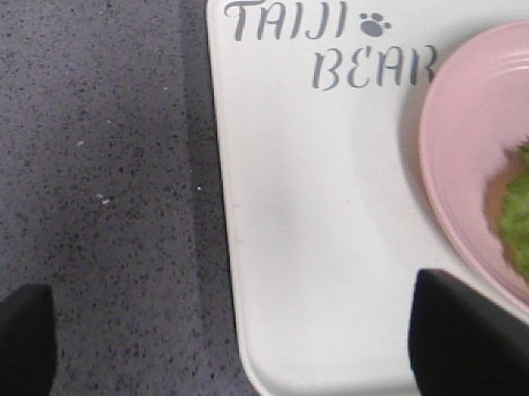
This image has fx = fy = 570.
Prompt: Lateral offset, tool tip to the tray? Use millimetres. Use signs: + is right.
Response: +65

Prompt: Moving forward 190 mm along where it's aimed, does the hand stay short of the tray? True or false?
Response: True

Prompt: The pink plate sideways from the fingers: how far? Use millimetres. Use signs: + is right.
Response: +167

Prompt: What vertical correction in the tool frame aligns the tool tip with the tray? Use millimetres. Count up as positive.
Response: +7

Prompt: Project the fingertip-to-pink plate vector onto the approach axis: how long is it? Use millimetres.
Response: 235

